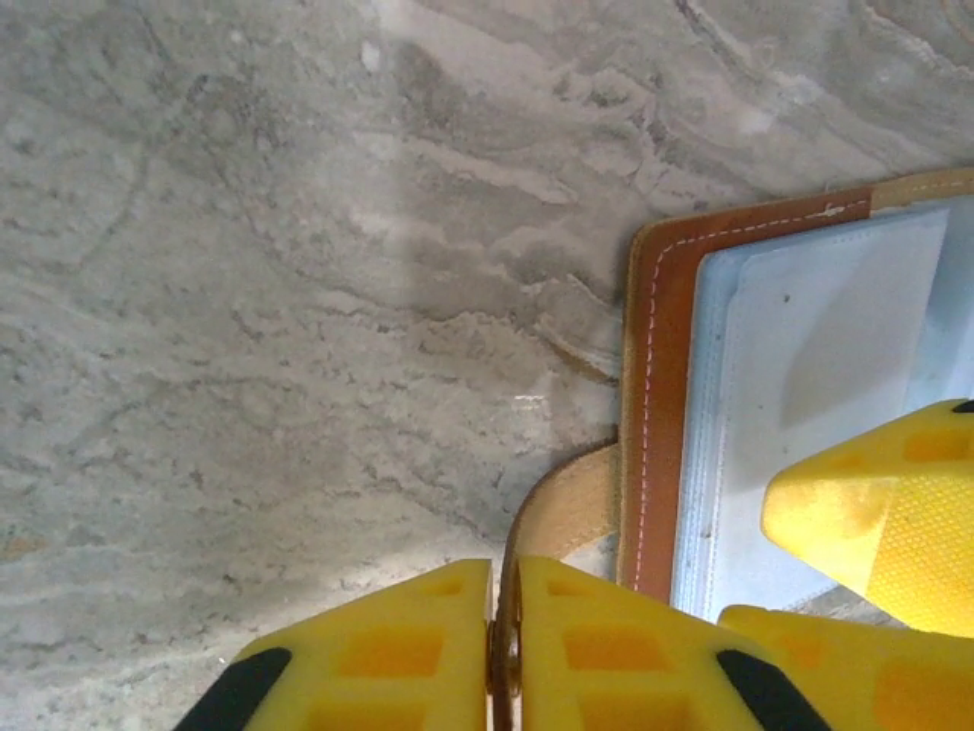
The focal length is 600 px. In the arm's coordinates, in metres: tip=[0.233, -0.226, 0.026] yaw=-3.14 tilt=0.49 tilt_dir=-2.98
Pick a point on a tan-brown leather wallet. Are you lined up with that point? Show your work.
Tan-brown leather wallet: pixel (620, 488)
Where the gripper would land: (461, 536)
Offset right in the picture ≈ 0.033 m
Offset up in the picture ≈ 0.001 m
Picture right, in the arm's axes = (cos(yaw), sin(yaw)) = (cos(-3.14), sin(-3.14)) = (-1.000, -0.002)
Picture up, in the arm's axes = (-sin(yaw), cos(yaw)) = (0.002, -1.000)
Move = offset right · picture right + offset up · picture up = 0.033 · (-1.000, -0.002) + 0.001 · (0.002, -1.000) = (-0.033, -0.001) m
New position = tip + move = (0.233, -0.226) + (-0.033, -0.001) = (0.200, -0.227) m
Distance to move = √((-0.033)² + (-0.001)²) = 0.033 m
Lined up (within 0.02 m)? 0.033 ≥ 0.02, so no
